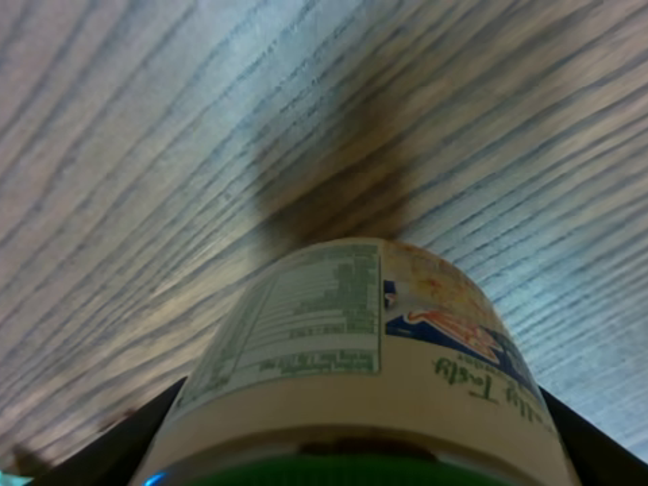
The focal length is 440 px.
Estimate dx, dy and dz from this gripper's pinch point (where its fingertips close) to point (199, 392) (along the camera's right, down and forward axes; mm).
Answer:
(-27, -11, -25)

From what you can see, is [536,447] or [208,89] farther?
[208,89]

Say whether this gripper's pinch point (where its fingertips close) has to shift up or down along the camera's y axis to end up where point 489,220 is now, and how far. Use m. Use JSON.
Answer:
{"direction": "up", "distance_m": 0.042}

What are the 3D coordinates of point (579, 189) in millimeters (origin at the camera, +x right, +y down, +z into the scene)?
(81, -17, 131)

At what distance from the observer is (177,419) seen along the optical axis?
0.07 metres

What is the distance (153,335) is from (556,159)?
6.06 inches

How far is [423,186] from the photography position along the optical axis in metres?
0.14

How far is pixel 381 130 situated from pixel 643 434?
0.16m

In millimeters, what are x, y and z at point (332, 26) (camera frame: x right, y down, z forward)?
(3, -60, 120)

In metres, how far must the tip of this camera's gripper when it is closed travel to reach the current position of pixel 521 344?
0.09

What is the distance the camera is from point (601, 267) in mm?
140

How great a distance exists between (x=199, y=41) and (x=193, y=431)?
10.6cm

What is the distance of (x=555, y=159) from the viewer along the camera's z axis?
0.13 m

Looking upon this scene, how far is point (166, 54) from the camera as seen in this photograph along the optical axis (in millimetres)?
128

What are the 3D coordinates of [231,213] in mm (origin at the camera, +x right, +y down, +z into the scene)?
(-30, -10, 147)

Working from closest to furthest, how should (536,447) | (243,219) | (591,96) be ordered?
(536,447)
(591,96)
(243,219)

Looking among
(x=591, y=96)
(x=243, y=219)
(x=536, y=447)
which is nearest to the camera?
(x=536, y=447)

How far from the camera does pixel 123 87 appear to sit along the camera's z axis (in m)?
0.13

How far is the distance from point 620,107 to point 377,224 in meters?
0.08

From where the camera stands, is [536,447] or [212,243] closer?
[536,447]

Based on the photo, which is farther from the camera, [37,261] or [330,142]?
[37,261]

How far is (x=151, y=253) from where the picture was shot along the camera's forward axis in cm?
15.6

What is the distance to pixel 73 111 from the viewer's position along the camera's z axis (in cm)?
13.8

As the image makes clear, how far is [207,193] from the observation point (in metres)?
0.14

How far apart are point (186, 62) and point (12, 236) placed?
3.50 inches

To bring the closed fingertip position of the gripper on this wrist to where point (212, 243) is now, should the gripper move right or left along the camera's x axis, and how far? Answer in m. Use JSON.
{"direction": "left", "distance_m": 0.045}

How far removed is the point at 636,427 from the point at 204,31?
213mm
